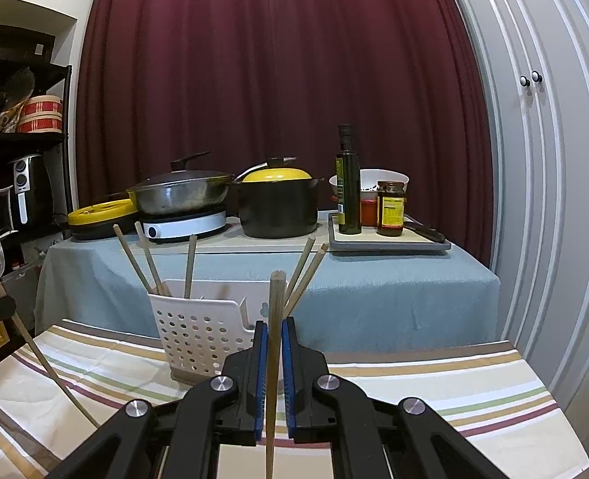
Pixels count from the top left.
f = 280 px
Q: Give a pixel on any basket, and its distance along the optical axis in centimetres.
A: (199,336), 32.4 centimetres
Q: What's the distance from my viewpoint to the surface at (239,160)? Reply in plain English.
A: Its depth is about 104.6 centimetres.
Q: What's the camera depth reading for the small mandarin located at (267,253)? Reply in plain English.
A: I don't see the small mandarin anywhere in the frame.
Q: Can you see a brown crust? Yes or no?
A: no
